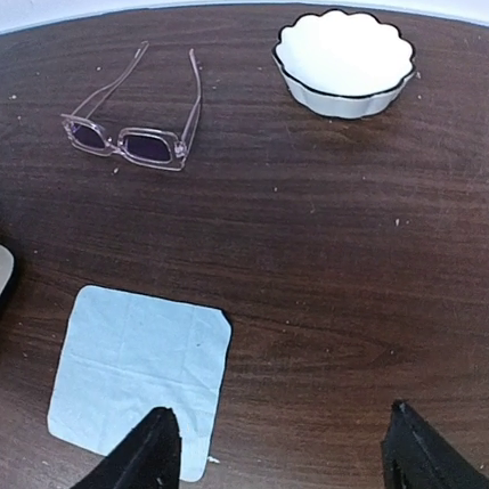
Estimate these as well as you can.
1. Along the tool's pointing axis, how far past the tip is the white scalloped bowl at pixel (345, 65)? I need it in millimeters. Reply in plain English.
For the fingertips to be even with the white scalloped bowl at pixel (345, 65), the arm must advance 357 mm.
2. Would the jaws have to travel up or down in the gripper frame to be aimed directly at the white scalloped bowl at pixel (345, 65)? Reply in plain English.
For pointing at the white scalloped bowl at pixel (345, 65), the required vertical shift in the gripper's own frame is up.
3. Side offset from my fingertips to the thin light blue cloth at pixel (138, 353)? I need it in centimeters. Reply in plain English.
To line the gripper up with the thin light blue cloth at pixel (138, 353), it needs to move 10.8 cm left.
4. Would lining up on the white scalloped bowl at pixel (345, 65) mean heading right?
Yes
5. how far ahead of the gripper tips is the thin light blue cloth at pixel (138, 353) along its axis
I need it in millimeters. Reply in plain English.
The thin light blue cloth at pixel (138, 353) lies ahead of the gripper tips, along the gripper axis, by 148 mm.
